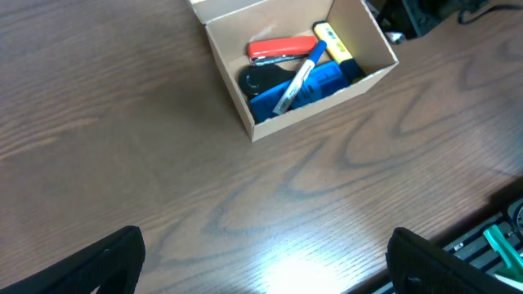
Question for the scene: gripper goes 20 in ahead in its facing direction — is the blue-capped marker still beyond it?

No.

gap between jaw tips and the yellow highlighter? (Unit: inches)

~13.5 in.

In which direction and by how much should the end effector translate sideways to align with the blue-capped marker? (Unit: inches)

Right by 1.5 in.

